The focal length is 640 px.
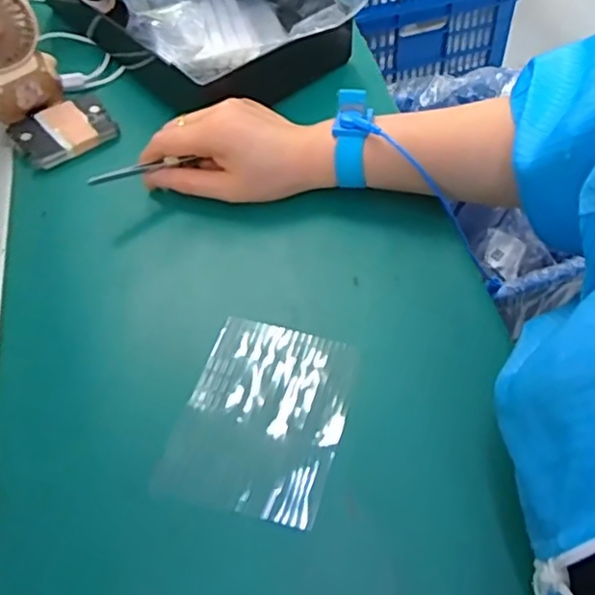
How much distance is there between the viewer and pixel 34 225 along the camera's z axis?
483 millimetres

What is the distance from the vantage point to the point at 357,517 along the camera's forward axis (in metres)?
0.360

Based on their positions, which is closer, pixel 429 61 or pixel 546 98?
pixel 546 98

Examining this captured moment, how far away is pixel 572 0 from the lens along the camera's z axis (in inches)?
63.23

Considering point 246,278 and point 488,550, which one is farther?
point 246,278

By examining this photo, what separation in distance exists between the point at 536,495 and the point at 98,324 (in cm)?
28.4

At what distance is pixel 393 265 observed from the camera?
44.0cm

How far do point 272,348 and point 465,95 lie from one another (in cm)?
45.7

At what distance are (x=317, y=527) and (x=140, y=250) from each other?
220 millimetres

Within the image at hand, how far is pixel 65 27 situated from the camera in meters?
0.587

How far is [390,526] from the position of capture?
1.171ft

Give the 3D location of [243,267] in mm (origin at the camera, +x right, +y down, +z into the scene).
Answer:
(-34, -25, 456)

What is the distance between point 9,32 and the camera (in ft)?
1.600

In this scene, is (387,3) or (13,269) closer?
(13,269)

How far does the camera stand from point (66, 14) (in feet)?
1.994

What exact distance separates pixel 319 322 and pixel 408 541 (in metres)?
0.137

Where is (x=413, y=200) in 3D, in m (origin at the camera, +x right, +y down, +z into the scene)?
(0.087, -0.073, 0.465)

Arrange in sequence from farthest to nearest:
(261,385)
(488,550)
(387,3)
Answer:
(387,3)
(261,385)
(488,550)

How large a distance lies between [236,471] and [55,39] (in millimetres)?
412

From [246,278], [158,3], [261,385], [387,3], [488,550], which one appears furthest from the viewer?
[387,3]

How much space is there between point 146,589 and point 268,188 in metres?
0.243

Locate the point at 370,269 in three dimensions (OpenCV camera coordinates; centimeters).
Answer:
(5.2, -2.2, 44.3)

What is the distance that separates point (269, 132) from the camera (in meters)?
0.452
